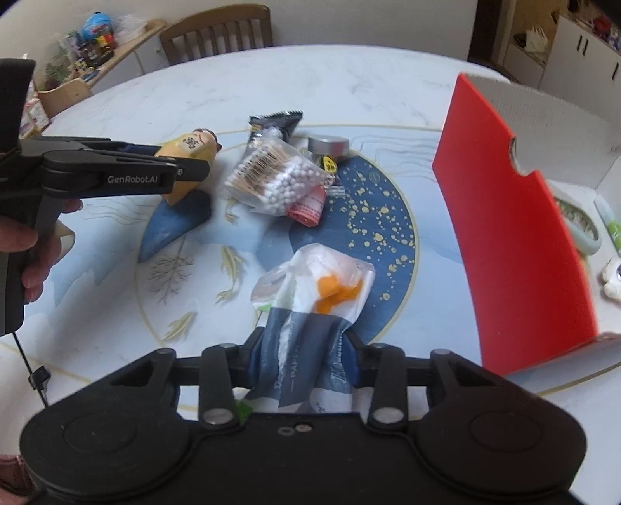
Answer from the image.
Distance from the red open box at (509, 233) to the blue patterned mat at (380, 218)? Reply in plain English.
=> Around 114 mm.
Need depth of the pink packet at (309, 206) from the camera. Reply in plain English.
=> About 219 mm from the camera.
How far is the red open box at (509, 233) from me, looking through this camera? Reply in plain English.
=> It's about 144 mm away.
Tell me if the blue patterned mat at (380, 218) is nearer to the camera than 100 mm. Yes or no?
=> no
How far off is the spot at pixel (146, 266) from whoever took this picture? Reply in plain English.
=> That's 234 mm.
